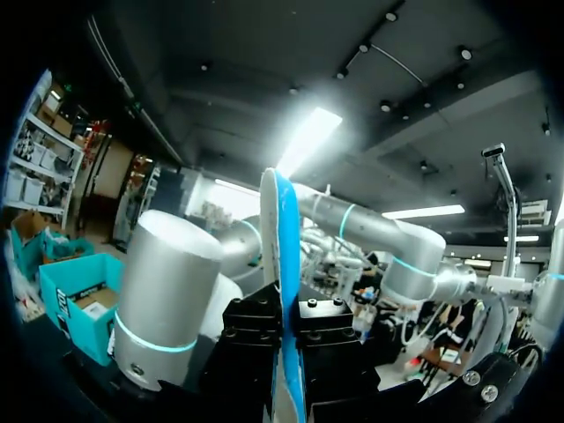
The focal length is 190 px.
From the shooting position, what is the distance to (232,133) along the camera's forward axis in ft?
10.401

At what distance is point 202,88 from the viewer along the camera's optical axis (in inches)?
82.37

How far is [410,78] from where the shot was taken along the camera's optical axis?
3.726 ft

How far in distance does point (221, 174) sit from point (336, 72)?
12.276ft

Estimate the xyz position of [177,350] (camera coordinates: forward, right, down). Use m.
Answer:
(0.129, -0.113, 0.137)

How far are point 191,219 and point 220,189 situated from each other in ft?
10.716

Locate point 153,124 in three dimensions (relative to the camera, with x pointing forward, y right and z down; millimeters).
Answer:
(2649, -2655, -1829)

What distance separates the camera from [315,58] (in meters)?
1.369

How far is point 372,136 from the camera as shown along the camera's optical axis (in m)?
2.175

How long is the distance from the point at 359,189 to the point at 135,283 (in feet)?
13.295

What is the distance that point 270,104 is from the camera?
7.371ft

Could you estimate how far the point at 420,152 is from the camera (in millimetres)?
2061

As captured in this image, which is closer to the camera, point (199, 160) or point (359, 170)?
point (359, 170)

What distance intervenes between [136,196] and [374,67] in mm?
4478

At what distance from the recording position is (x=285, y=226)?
100mm

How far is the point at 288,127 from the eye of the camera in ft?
8.674

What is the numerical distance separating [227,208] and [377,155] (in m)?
3.919

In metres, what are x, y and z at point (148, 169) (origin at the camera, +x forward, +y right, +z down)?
(3.148, -3.043, -1.033)

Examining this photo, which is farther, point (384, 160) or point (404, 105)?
point (384, 160)

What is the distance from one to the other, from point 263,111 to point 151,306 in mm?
2840

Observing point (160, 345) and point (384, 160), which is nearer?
point (160, 345)

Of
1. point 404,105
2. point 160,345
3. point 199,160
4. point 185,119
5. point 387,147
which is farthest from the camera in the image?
point 199,160

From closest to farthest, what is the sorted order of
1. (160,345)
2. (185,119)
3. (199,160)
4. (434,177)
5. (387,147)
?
(160,345)
(387,147)
(434,177)
(185,119)
(199,160)
